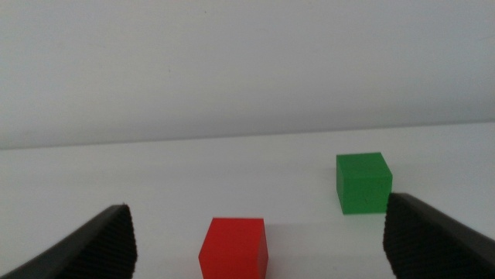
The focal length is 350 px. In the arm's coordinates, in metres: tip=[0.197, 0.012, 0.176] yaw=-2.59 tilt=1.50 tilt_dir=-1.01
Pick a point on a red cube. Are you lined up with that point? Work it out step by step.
Red cube: at (234, 247)
Spot straight below the gripper: below the image
Error right in the image ≈ -0.027 m
Error up in the image ≈ 0.126 m
Image right, in the arm's axes = (cos(yaw), sin(yaw)) = (cos(-2.59), sin(-2.59)) = (-0.852, -0.524)
Image up, in the arm's axes = (-sin(yaw), cos(yaw)) = (0.524, -0.852)
Move = error right * image right + error up * image up = -0.027 * (-0.852, -0.524) + 0.126 * (0.524, -0.852) = (0.089, -0.093) m
Target = tip + move = (0.197, 0.012) + (0.089, -0.093) = (0.286, -0.081) m
Length of the move = sqrt(0.089^2 + (-0.093)^2) = 0.129 m
Lined up (within 0.02 m)? 0.129 >= 0.02, so no
